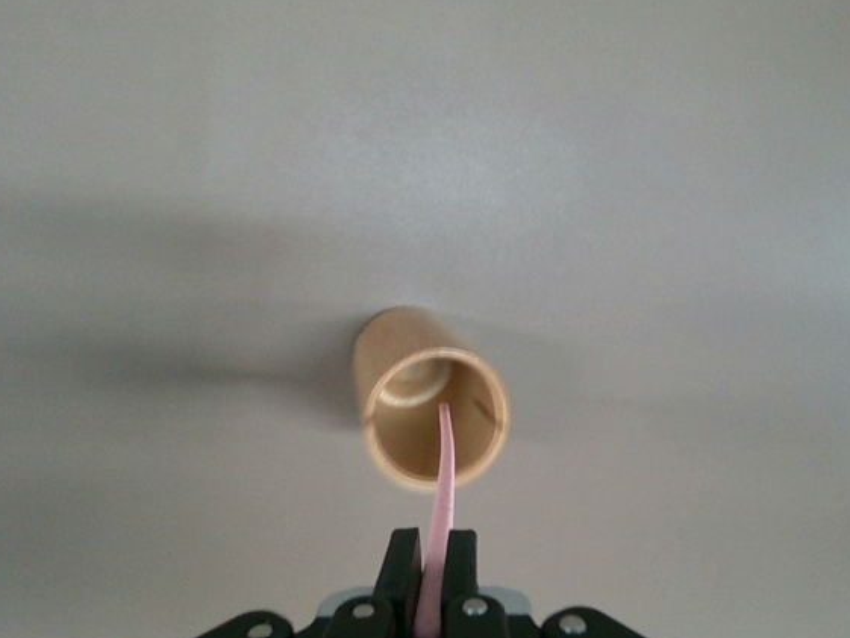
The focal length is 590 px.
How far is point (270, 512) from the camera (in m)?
0.429
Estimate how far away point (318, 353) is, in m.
0.408
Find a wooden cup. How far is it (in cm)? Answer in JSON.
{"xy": [405, 390], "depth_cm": 41.9}
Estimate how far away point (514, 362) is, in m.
0.441
